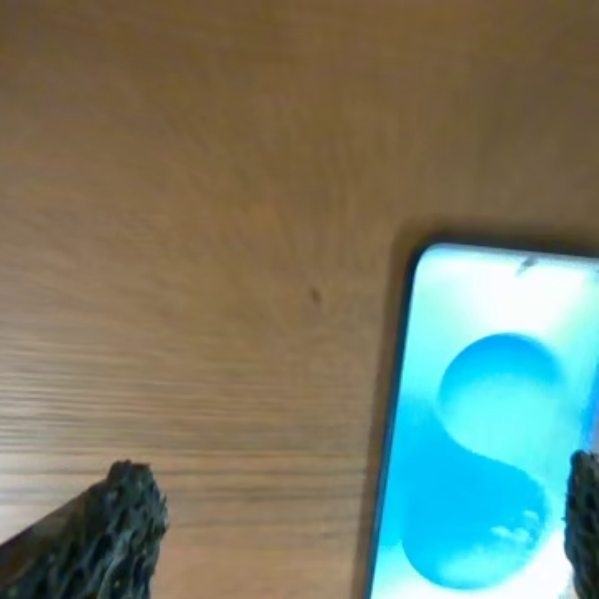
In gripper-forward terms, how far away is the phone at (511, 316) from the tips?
About 9.0cm.
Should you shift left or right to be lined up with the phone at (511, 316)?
Right.
